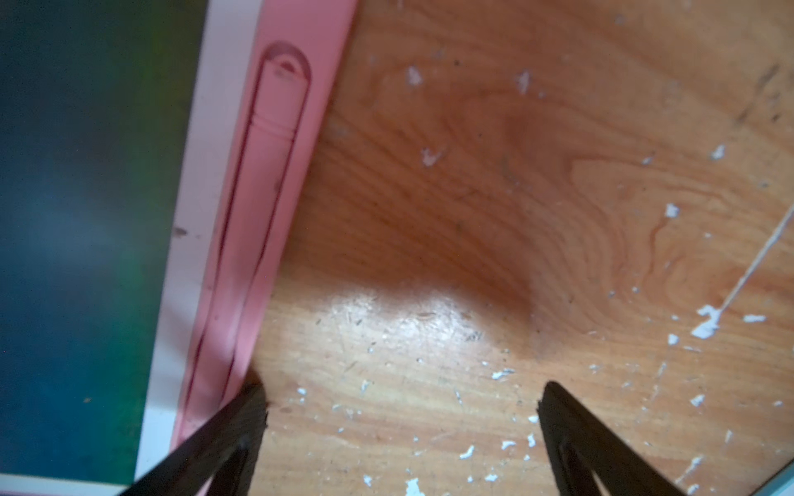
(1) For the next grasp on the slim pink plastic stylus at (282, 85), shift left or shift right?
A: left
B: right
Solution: A
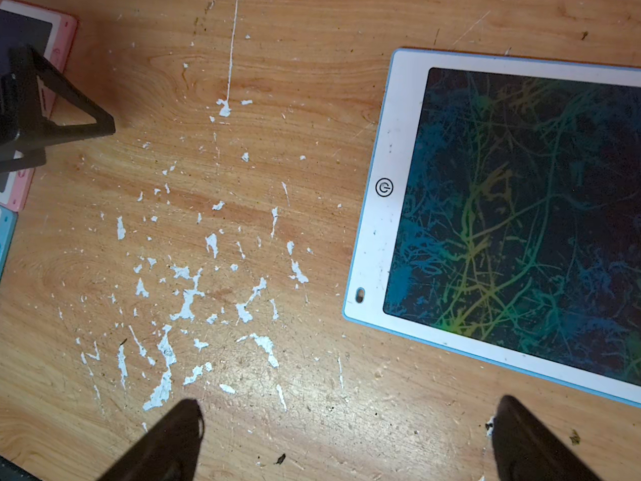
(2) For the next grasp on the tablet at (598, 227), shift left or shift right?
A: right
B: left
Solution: A
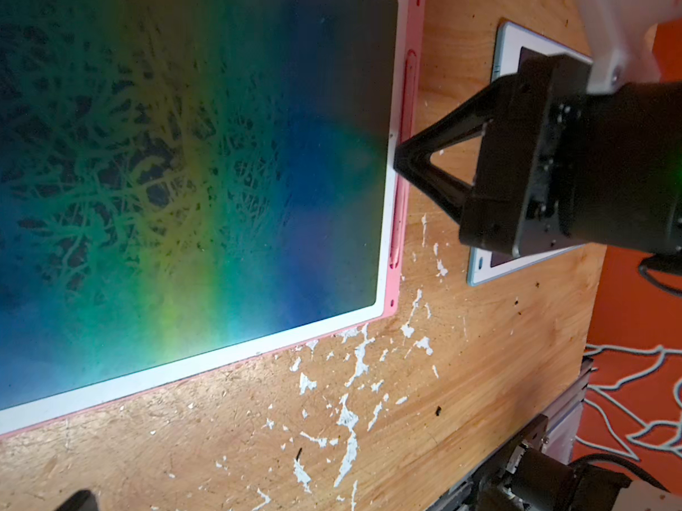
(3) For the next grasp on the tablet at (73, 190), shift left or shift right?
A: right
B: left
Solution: B
